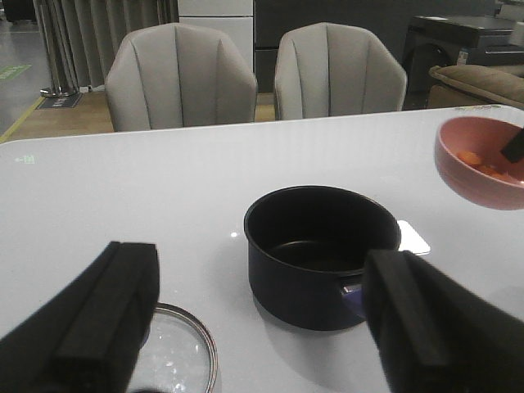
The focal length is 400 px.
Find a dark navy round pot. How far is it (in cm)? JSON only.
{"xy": [312, 235], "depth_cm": 54.6}
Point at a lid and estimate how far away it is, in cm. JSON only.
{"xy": [177, 362], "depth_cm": 39.1}
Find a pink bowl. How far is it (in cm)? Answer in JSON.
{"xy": [481, 135], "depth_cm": 47.6}
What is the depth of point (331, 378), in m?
0.38
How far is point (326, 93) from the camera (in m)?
1.47
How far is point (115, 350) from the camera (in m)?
0.08
